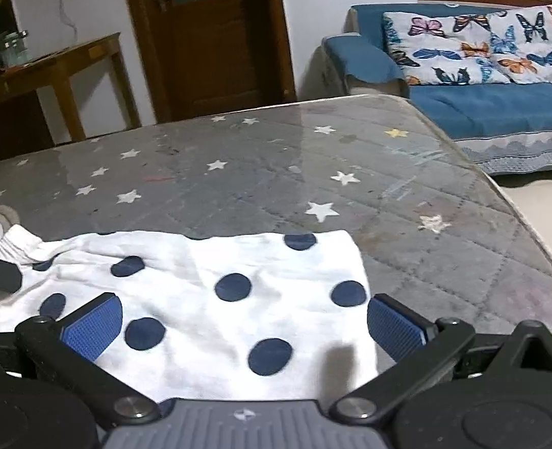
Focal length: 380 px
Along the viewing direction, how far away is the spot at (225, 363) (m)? ~0.17 m
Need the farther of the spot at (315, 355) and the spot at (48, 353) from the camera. The spot at (315, 355)
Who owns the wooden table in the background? I can't tell from the photo who owns the wooden table.
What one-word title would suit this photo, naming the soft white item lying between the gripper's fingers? Cloth
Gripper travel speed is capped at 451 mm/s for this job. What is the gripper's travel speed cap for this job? 451 mm/s
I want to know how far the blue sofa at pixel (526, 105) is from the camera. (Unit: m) ~1.37 m
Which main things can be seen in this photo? A spotted white cloth on a star-patterned surface, a blue sofa with butterfly-print cushions, a brown door, a wooden table and a black gripper with blue pads.
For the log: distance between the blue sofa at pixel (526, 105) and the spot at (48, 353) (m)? ~1.84 m
